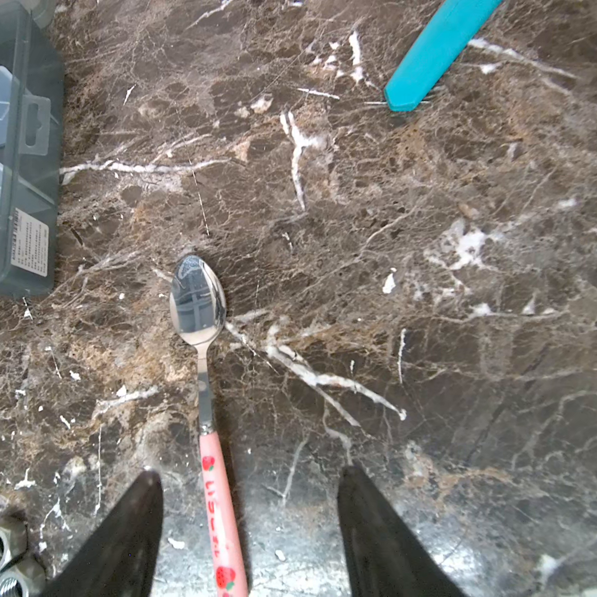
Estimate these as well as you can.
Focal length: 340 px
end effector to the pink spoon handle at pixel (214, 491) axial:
5.0 centimeters
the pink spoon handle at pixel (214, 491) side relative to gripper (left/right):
Left
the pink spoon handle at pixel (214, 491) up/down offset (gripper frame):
7.5 centimeters down
